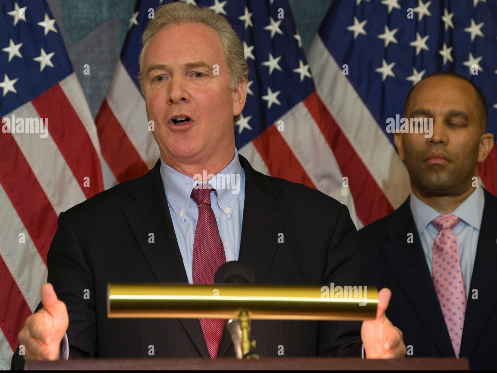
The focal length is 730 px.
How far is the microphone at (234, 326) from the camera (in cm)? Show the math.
Edge pixels: (234, 261), (238, 359)
Actual span parallel to the image plane ≈ 19.1 cm
Apparent span = √((238 − 234)² + (359 − 261)²) = 98 px
Distance from the camera = focal length × actual span ÷ apparent span = 730 × 19.1 ÷ 98 = 142.3 cm
